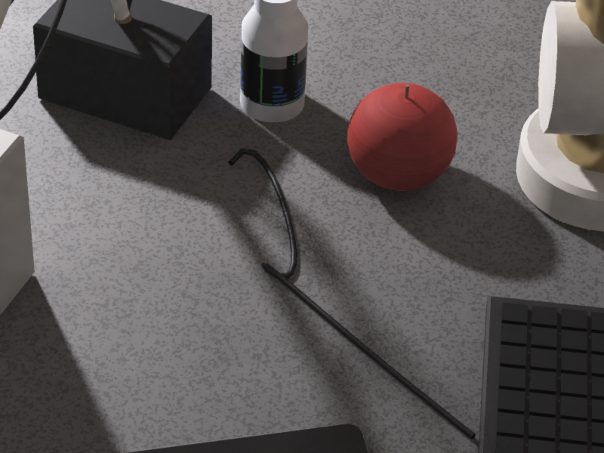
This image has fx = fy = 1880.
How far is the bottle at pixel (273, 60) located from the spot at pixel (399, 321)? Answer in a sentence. Taking depth into account, the bottle at pixel (273, 60) and the spot at pixel (399, 321) are 0.22 m apart.
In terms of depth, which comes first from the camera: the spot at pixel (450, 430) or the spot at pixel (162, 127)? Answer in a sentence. Of the spot at pixel (162, 127) and the spot at pixel (450, 430), the one nearer the lens is the spot at pixel (450, 430).
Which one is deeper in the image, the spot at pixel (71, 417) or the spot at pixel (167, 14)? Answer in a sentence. In terms of distance to the camera, between the spot at pixel (167, 14) and the spot at pixel (71, 417) the larger belongs to the spot at pixel (167, 14).
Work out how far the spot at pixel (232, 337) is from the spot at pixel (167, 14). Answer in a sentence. The Euclidean distance from the spot at pixel (232, 337) to the spot at pixel (167, 14) measures 0.26 m.
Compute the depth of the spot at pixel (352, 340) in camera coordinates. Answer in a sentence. The depth of the spot at pixel (352, 340) is 1.20 m.
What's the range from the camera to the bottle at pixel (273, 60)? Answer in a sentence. The photo places the bottle at pixel (273, 60) at a depth of 1.32 m.
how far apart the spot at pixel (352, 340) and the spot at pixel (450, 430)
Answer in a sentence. The 3D distance between the spot at pixel (352, 340) and the spot at pixel (450, 430) comes to 0.09 m.
